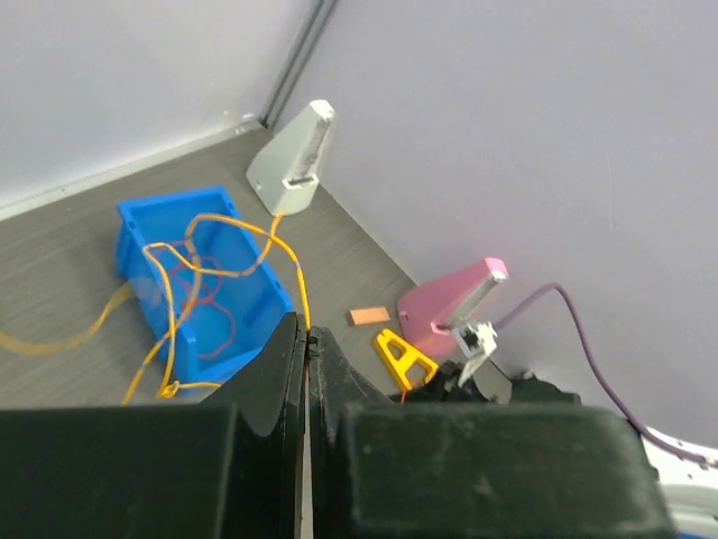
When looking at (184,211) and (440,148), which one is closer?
(184,211)

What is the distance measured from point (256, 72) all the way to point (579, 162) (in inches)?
22.07

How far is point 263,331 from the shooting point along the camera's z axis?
67.1 centimetres

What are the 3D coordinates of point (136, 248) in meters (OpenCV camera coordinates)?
(-0.276, -0.026, 0.577)

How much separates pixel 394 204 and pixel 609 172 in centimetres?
36.8

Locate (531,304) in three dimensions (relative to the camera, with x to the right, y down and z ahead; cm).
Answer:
(30.6, 6.4, 89.8)

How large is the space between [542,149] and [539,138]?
0.72 inches

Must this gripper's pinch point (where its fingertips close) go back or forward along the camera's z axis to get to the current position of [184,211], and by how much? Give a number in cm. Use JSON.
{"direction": "forward", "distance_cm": 50.1}

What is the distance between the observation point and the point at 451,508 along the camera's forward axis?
1.21 inches

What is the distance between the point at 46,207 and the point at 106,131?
5.35 inches

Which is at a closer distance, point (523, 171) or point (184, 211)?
point (184, 211)

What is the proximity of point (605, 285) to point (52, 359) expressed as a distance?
807 mm

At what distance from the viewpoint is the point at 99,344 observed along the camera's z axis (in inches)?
22.71

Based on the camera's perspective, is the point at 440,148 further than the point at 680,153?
Yes

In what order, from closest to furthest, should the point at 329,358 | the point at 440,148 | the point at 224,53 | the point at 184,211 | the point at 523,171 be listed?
the point at 329,358 < the point at 184,211 < the point at 224,53 < the point at 523,171 < the point at 440,148

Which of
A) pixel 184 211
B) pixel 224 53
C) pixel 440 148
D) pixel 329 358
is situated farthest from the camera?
pixel 440 148

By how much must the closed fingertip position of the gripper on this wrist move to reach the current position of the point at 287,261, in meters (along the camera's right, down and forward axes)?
(-0.105, -0.033, 0.663)

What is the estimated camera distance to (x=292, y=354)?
0.353 feet

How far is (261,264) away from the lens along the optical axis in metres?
0.638

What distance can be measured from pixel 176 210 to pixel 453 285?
1.432ft

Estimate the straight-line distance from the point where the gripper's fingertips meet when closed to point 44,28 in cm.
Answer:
53.4

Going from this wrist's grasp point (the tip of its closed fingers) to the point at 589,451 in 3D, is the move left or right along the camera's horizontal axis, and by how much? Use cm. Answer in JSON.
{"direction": "right", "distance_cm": 3.2}

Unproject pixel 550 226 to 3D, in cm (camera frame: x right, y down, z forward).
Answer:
(30.8, -7.0, 81.8)

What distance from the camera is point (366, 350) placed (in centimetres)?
79.1

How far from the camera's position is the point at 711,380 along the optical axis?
793 millimetres

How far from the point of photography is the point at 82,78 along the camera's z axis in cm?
56.8

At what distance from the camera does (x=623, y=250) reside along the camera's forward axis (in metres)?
0.775
